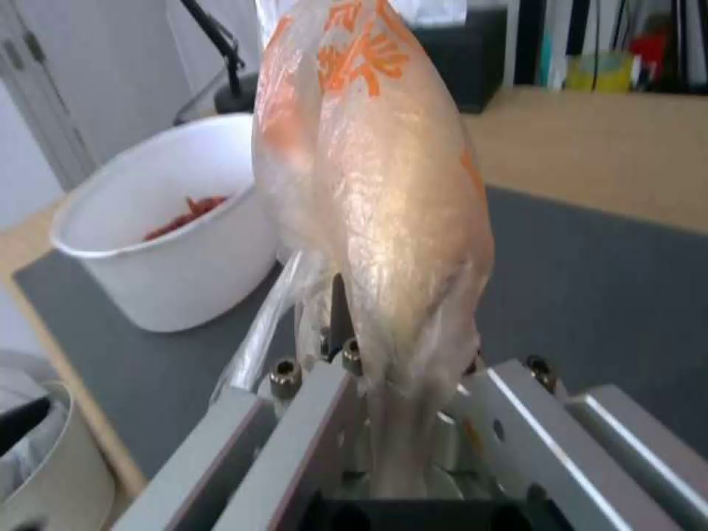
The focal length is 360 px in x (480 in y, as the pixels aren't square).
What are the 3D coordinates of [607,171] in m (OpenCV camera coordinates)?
(0.303, -0.083, 0.428)

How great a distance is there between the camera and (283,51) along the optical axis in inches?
5.10

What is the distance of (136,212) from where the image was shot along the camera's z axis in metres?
0.438

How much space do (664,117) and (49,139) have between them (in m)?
1.177

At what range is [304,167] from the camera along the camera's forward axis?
4.95 inches

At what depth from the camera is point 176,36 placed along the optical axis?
3.666 feet

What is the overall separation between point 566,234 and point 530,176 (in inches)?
3.78

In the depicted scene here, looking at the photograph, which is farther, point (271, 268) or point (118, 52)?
point (118, 52)

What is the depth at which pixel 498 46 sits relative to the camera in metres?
0.590

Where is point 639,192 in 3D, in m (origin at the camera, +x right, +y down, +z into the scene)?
(0.313, -0.059, 0.393)

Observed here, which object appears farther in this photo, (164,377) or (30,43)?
(30,43)

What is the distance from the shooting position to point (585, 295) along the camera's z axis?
316 millimetres

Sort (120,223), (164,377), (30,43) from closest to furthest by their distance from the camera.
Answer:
(164,377) → (120,223) → (30,43)

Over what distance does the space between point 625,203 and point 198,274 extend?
17.39 inches

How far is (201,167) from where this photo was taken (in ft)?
1.545

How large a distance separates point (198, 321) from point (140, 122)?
89.2 cm

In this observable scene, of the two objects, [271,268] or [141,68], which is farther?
[141,68]

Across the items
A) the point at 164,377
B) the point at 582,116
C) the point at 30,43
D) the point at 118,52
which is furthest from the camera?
the point at 118,52

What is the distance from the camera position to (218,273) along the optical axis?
335 millimetres

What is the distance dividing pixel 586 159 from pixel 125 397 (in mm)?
550

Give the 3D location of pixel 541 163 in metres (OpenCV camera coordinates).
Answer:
(0.240, -0.096, 0.460)

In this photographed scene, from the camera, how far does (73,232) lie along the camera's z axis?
35.9cm

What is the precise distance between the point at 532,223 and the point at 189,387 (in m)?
0.367
